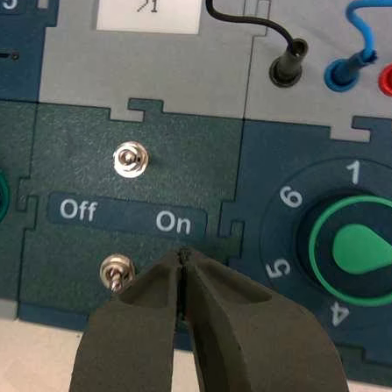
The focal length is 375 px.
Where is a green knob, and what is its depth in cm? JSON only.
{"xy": [370, 251], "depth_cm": 14.1}
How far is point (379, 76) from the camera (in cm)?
15.9
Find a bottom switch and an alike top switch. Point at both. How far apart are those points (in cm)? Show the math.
Bottom switch: at (116, 273), depth ≈ 17.5 cm
Alike top switch: at (130, 160), depth ≈ 17.4 cm
Gap in the image plane ≈ 5.3 cm
Depth gap = 17.5 - 17.4 = 0.1 cm
Total distance = sqrt(gap in the image plane^2 + depth gap^2) = sqrt(5.3^2 + 0.1^2) = 5.3 cm
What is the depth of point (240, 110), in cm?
16.8
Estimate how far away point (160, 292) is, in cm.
9.6
